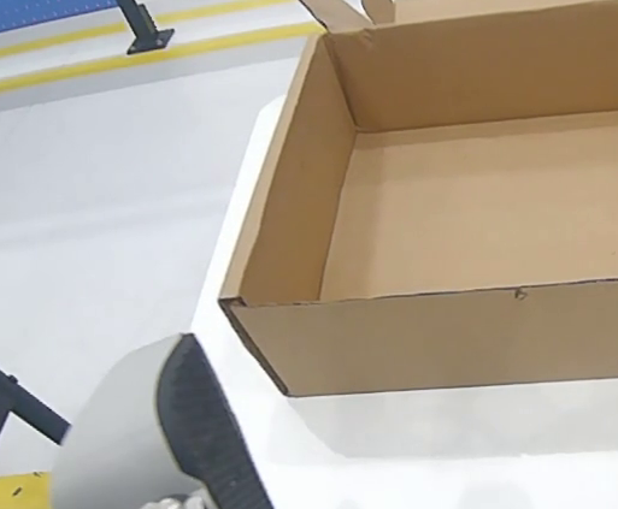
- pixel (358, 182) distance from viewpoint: 36 cm.
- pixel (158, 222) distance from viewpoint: 143 cm.
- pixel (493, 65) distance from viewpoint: 36 cm.
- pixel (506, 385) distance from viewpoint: 24 cm.
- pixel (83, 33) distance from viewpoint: 217 cm.
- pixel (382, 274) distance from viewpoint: 30 cm.
